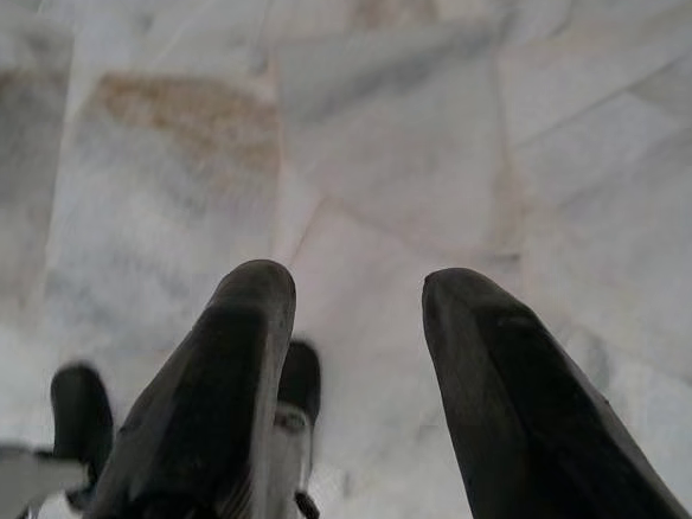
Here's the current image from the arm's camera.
Would pixel (x=604, y=188) be more than 2000 mm from the camera in this shot?
no

Would pixel (x=125, y=122) be more than 530 mm from the camera in this shot?
yes

Would pixel (x=372, y=78) be more than 400 mm from the camera in this shot?
yes

Would pixel (x=211, y=262) be more than 390 mm from the camera in this shot?
yes

Would pixel (x=340, y=237) be more than 400 mm from the camera in this shot?
yes

